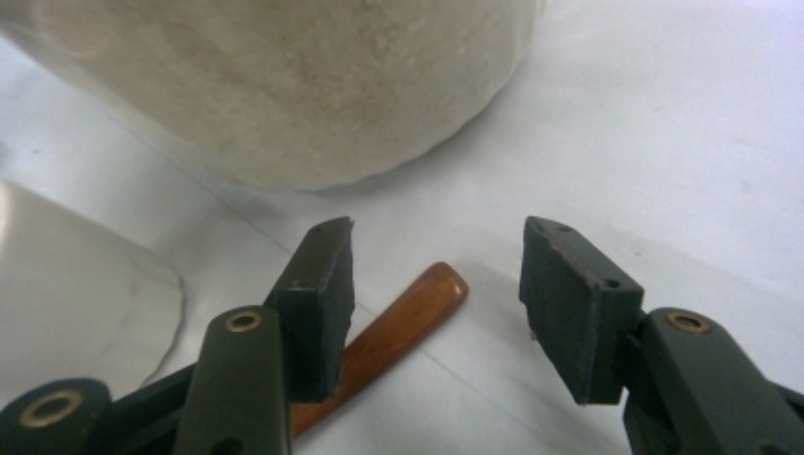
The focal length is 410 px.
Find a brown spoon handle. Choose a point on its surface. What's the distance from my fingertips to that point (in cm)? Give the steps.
Where the fingertips would meet: at (433, 251), depth ~ 11.2 cm
Brown spoon handle: at (427, 302), depth ~ 12.9 cm
Ahead = object depth - fingertip depth = 12.9 - 11.2 = 1.7 cm
Right of the fingertips ~ -0.1 cm
Down from the fingertips ~ 1.7 cm
Straight-line distance = sqrt(ahead**2 + right**2 + down**2) = sqrt(1.7**2 + (-0.1)**2 + 1.7**2) = 2.4 cm
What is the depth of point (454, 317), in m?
0.13
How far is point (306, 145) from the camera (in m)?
0.12
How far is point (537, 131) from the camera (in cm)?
15.2
